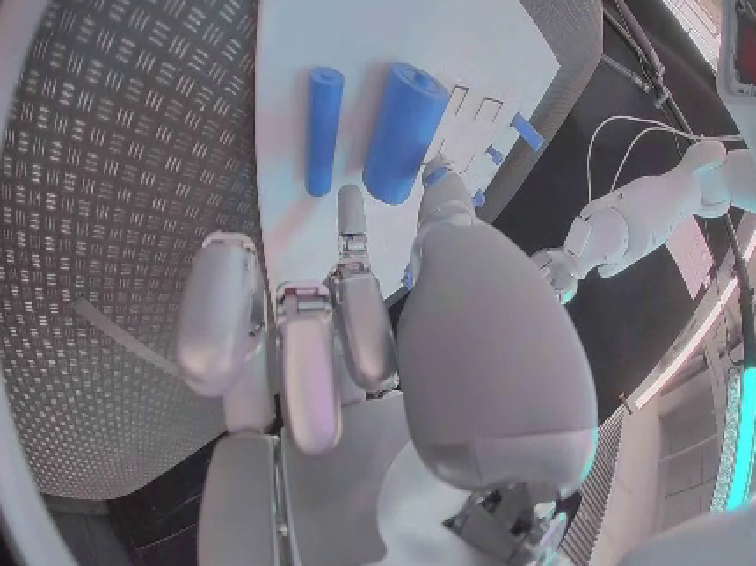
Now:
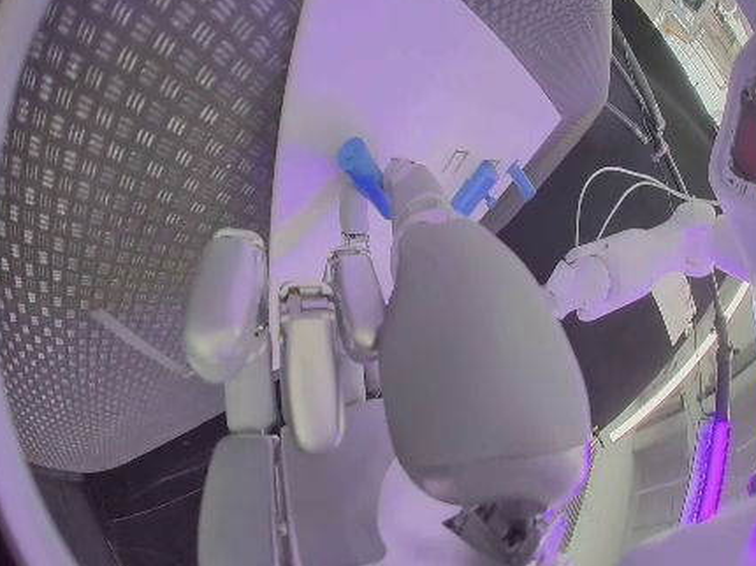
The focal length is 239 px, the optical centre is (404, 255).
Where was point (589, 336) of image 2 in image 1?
[611, 294]
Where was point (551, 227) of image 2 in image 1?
[562, 186]
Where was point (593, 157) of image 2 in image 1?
[597, 110]
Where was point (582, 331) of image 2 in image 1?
[604, 288]
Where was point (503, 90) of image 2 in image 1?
[503, 27]
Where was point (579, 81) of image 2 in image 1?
[576, 23]
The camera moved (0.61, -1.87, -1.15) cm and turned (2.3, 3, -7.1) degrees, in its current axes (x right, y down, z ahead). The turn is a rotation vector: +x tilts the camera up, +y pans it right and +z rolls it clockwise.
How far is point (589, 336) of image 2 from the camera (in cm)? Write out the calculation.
In image 1: (611, 294)
Lens distortion: too large to triangulate
Depth: about 88.0 cm
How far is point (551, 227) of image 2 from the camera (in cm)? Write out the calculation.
In image 1: (562, 186)
Lens distortion: too large to triangulate
Depth: about 80.1 cm
